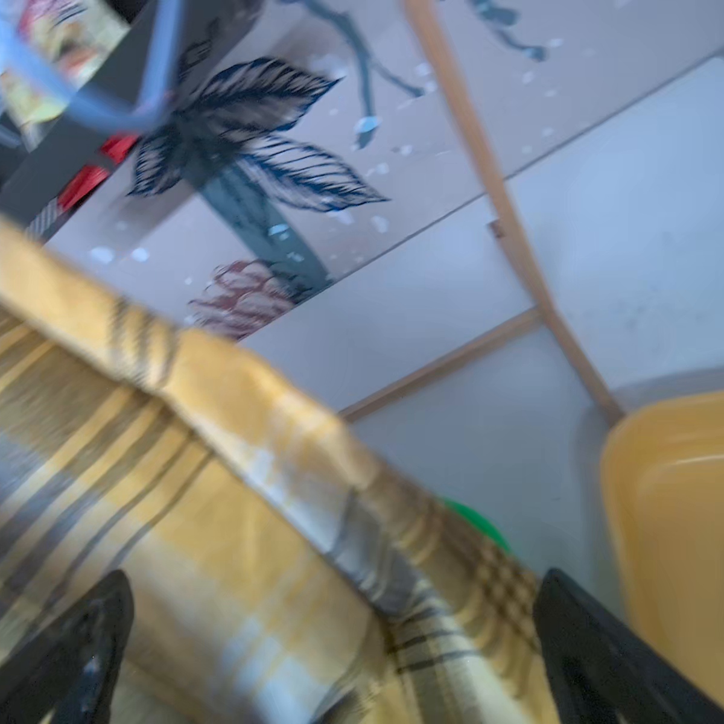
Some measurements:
> Between the yellow plastic tray near x=704, y=461 and the image centre, which has the smaller pixel x-coordinate, the object or the centre?
(A) the object (B) the centre
B
> Would it be wrong to say the part of the yellow plastic tray near x=704, y=461 is in the left half of the picture?
(A) yes (B) no
A
